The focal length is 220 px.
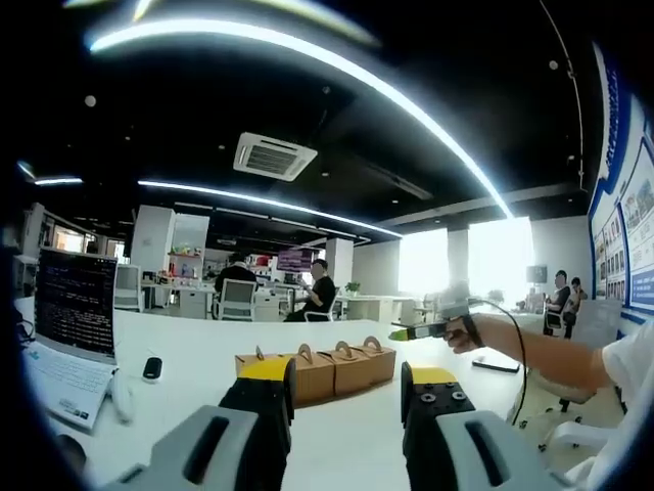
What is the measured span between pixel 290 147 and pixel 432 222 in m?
3.851

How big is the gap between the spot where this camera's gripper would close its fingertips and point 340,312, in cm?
464.7

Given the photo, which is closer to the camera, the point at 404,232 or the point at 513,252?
the point at 513,252

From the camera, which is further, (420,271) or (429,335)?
(420,271)

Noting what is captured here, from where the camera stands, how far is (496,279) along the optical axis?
366.2 centimetres

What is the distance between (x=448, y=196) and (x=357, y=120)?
2540 mm

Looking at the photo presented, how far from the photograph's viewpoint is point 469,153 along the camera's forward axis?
1.925 meters

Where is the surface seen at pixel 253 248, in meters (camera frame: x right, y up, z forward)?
(-2.444, 0.434, 5.549)

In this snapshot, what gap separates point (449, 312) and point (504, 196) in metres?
3.957

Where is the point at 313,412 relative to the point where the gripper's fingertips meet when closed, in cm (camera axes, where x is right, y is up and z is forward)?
(-5.4, -23.1, 21.2)

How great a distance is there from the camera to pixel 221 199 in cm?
412.2

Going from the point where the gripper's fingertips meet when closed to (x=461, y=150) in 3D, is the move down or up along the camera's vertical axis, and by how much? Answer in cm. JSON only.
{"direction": "up", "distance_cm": 126.8}

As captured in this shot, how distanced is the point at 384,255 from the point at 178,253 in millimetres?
4812

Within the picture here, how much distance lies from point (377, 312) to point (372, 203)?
2264mm

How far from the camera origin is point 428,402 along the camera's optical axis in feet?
0.230

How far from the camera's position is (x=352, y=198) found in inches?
165.45

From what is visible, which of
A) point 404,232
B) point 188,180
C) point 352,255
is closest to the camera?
point 188,180

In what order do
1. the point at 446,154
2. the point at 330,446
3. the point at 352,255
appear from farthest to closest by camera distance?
the point at 352,255 > the point at 446,154 > the point at 330,446

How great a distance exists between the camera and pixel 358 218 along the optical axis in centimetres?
514.4

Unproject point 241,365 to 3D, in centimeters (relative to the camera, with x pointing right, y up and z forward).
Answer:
(-19.5, -19.5, 34.8)

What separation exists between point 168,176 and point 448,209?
5.557 meters

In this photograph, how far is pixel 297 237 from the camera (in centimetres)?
576.5

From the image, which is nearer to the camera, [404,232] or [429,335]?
[429,335]

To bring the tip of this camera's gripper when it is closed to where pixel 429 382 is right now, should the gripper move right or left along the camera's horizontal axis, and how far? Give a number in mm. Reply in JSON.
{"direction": "right", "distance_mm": 43}

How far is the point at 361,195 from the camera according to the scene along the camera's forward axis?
13.285 feet

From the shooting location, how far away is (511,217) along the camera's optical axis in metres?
3.261

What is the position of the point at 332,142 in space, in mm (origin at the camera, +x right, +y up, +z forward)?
(-141, 1594, 2522)
